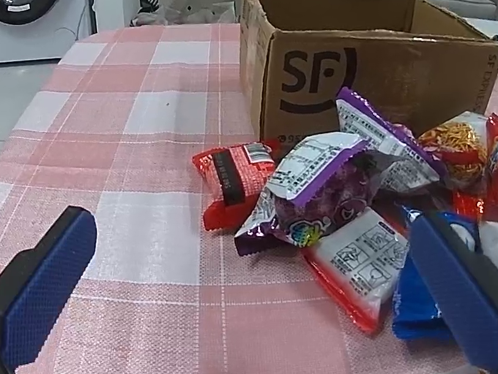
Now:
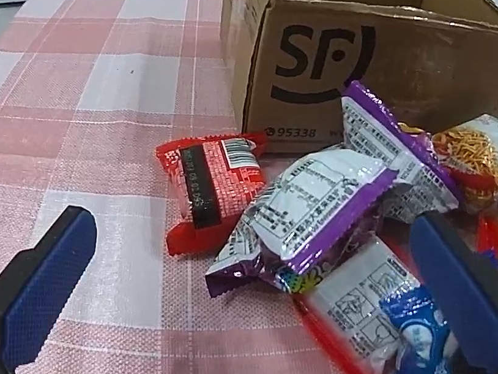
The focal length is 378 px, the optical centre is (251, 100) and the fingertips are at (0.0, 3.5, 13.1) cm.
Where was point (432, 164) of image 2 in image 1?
[413, 144]
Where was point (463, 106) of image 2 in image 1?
[445, 107]
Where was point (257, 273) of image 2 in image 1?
[273, 231]
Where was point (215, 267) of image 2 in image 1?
[241, 231]
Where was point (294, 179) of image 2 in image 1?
[295, 152]
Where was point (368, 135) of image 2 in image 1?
[359, 126]
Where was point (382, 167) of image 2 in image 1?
[367, 143]
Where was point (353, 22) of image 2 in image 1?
[339, 45]
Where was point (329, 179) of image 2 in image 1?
[320, 148]
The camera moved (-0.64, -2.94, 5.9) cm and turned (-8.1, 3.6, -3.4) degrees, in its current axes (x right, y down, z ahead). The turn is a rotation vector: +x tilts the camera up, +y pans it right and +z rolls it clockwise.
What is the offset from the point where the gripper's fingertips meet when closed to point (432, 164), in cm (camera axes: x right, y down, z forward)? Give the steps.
Match in image 1: (413, 144)
Lens distortion: large, but it has little effect on this depth
With the camera's turn undone = (413, 144) rotated by (8.1, -3.6, 3.4) degrees = (383, 98)
Disparity in y = 98 - 164 = -66 px
Pixels from centre = 98 - 100 = -2 px
Depth = (focal length × move down - pixels from centre × move ahead) / disparity = (378 × (-2.94) - (-2) × 5.9) / (-66) = (-1111.32 - (-11.8)) / (-66) = -1099.52 / (-66) = 16.7 cm
Right of the camera ≈ 8.8 cm
Down from the camera ≈ 3.1 cm
Offset = (right, down, depth) - fingertips = (8.8, 3.1, 16.7) - (0.0, 3.5, 13.1) = (8.8, -0.4, 3.6) cm
Between the fingers? no
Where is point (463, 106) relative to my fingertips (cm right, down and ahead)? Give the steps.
Match in image 1: (445, 107)
Lens distortion: too large to triangulate
Depth by eye ≈ 23.0 cm
Right of the camera ≈ 14.5 cm
Down from the camera ≈ 0.4 cm
Offset = (right, down, depth) - fingertips = (14.5, 0.4, 23.0) - (0.0, 3.5, 13.1) = (14.5, -3.1, 9.9) cm
Between the fingers? no
